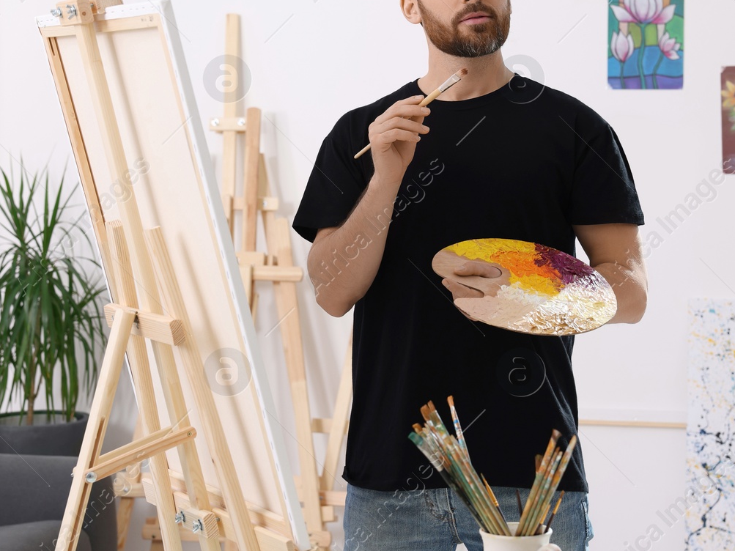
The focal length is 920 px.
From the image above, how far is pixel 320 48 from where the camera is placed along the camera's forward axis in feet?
9.46

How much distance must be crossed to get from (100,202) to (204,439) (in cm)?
46

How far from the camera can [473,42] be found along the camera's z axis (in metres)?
1.39

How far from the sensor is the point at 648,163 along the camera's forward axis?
9.00ft

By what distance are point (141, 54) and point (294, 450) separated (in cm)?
172

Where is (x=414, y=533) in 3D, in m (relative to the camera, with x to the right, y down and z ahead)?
(0.07, 0.39, 1.40)

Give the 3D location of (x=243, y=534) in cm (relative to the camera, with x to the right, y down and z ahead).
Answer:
(-20, 42, 152)

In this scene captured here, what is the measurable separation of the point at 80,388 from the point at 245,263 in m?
0.79

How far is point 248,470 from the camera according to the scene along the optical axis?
155cm

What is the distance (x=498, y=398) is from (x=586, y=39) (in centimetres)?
170

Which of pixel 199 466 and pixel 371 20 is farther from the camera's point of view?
pixel 371 20

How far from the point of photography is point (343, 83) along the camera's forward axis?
113 inches

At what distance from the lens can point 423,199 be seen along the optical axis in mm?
1443

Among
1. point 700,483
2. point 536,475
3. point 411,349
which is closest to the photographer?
point 536,475

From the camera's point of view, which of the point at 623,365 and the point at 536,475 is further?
the point at 623,365

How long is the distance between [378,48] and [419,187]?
1.53m

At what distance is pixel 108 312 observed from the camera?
1.62 meters

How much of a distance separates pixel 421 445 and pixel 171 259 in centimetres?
63

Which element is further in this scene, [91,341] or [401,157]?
[91,341]

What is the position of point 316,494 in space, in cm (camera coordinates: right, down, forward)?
(-15, 64, 272)

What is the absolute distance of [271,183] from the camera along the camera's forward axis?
2926 mm

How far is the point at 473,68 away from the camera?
1.45 m

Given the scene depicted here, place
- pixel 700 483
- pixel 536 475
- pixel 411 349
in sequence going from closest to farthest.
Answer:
pixel 536 475 < pixel 411 349 < pixel 700 483
